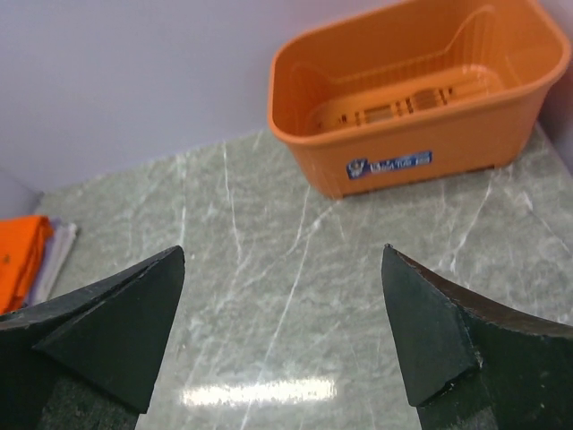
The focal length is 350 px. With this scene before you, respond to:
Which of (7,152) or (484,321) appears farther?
(7,152)

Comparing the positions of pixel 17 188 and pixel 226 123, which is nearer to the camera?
pixel 226 123

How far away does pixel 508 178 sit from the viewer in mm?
522

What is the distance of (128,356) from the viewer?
0.333ft

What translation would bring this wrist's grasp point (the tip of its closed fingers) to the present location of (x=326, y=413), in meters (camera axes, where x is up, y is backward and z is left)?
(-0.227, -0.279, -0.046)

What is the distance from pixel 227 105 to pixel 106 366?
693 mm

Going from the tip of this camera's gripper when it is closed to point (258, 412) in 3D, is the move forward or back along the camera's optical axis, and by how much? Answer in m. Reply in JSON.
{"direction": "forward", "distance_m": 0.304}

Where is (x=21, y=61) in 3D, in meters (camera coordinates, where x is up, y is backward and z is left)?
(0.281, -0.644, 0.502)

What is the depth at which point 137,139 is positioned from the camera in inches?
31.35

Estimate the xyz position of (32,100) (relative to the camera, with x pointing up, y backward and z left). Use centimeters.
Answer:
(23.1, -71.3, 53.4)

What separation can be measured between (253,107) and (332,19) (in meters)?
0.230

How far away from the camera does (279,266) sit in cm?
56.6

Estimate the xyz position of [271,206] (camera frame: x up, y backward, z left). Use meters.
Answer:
(0.013, -0.641, 0.040)

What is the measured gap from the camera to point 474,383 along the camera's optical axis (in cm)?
7.3

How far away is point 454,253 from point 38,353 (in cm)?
50.0

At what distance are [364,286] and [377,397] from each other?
14.3 centimetres

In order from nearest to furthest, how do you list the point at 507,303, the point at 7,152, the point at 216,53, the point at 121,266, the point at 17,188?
1. the point at 507,303
2. the point at 216,53
3. the point at 121,266
4. the point at 7,152
5. the point at 17,188

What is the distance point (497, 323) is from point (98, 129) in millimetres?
874

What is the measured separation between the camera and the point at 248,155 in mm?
739

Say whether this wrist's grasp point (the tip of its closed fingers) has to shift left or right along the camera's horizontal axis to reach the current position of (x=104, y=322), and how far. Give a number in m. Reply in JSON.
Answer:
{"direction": "left", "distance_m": 0.043}

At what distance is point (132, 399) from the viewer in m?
0.104

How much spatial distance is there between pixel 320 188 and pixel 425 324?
490 millimetres

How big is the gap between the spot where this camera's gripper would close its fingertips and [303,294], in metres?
0.390

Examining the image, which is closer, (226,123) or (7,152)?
(226,123)

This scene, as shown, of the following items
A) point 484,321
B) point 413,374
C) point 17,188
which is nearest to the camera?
point 484,321

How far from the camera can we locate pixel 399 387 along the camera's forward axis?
41.9cm

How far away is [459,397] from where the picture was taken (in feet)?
0.262
